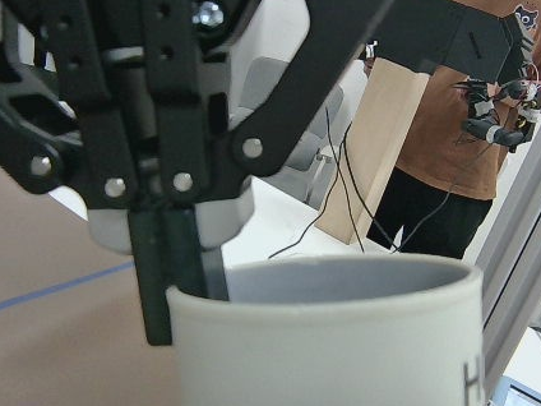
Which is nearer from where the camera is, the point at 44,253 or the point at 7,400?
the point at 7,400

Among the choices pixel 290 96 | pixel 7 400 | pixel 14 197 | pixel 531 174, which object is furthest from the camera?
pixel 14 197

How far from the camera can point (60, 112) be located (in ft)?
0.524

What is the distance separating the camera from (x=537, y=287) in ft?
1.574

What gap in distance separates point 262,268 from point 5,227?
0.653 meters

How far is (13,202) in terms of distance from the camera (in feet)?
2.639

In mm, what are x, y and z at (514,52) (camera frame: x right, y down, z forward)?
(453, -279, 1049)

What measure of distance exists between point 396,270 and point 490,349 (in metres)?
0.393

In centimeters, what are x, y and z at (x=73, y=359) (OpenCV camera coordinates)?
(-18.0, 14.3, 57.0)

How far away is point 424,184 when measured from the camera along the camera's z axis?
1.575 metres

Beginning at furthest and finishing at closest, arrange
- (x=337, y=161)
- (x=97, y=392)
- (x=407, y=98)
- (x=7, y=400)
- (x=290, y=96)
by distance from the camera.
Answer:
(x=337, y=161), (x=407, y=98), (x=97, y=392), (x=7, y=400), (x=290, y=96)

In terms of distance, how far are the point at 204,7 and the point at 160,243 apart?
0.180ft

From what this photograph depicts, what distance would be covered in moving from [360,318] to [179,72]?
0.213 ft

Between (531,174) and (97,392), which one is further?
(97,392)

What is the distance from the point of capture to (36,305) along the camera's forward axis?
2.053 feet

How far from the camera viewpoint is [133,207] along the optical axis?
14.3cm

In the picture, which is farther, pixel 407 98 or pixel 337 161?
pixel 337 161

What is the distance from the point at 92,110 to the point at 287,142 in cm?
4.6

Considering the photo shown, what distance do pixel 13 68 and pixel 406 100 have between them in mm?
1084

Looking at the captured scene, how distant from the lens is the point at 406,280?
167mm

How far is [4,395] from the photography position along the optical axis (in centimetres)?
51.1

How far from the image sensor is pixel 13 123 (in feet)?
0.476

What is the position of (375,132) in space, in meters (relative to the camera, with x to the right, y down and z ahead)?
(0.220, -0.148, 1.214)
